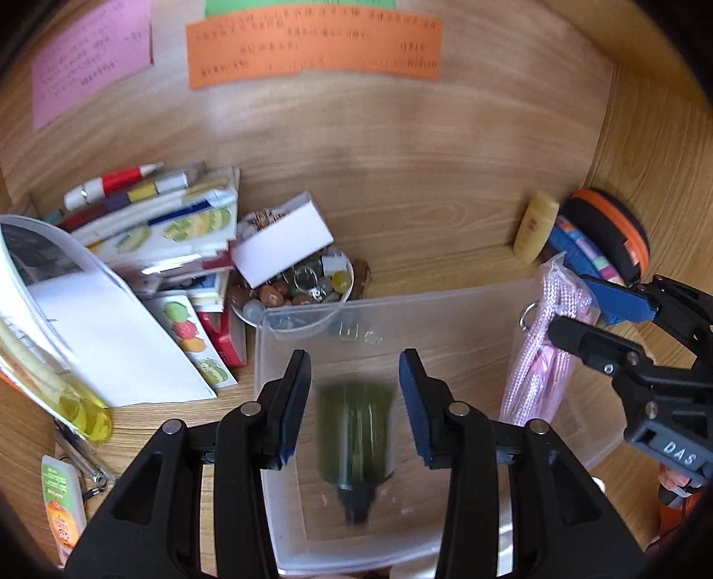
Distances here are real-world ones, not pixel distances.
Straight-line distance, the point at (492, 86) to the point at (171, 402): 434 mm.
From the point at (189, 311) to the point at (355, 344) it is 145 mm.
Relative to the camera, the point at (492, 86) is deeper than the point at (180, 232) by 62 mm.
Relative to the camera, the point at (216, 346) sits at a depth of 181 mm.
